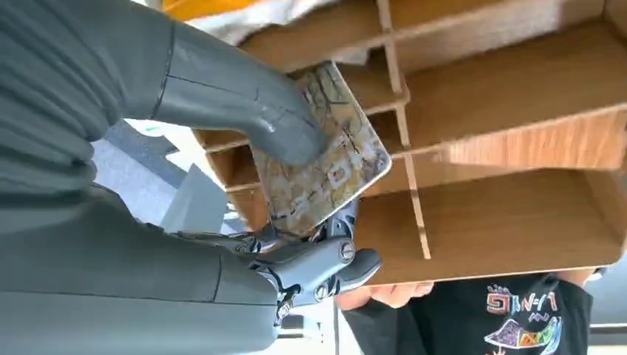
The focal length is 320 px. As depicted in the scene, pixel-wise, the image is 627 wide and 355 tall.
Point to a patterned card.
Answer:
(326,162)

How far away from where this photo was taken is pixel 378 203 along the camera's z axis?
0.24 metres

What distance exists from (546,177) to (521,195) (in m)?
0.02

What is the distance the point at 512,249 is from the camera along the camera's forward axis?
0.20 meters

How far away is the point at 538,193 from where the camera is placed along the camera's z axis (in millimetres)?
208

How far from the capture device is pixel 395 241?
22.4 cm

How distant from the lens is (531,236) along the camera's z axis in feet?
0.65

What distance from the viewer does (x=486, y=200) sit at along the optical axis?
21.7 cm

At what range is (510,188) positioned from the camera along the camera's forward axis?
21.6cm

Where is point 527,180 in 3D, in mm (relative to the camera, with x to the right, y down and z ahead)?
(145, 1, 215)

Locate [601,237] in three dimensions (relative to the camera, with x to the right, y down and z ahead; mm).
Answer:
(167, 33, 184)

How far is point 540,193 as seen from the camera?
0.681 ft

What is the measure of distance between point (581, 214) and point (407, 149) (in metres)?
0.13

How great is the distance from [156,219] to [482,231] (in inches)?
90.92

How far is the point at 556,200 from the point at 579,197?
1.2 cm
